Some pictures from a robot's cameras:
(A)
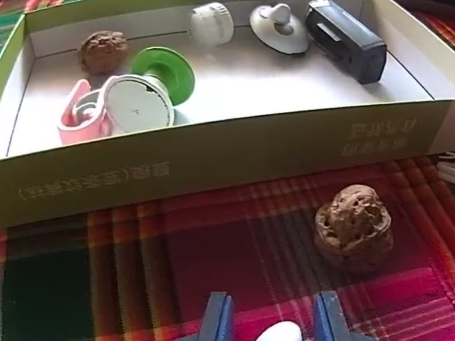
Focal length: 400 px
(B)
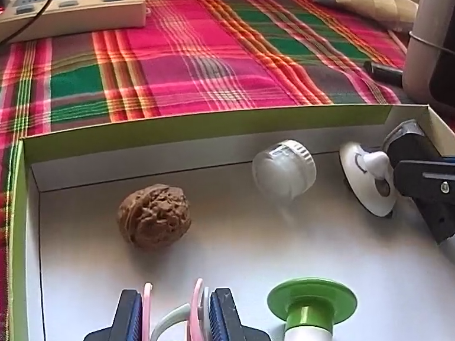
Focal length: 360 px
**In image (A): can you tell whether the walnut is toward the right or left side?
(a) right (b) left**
(a) right

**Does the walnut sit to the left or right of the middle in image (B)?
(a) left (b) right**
(a) left

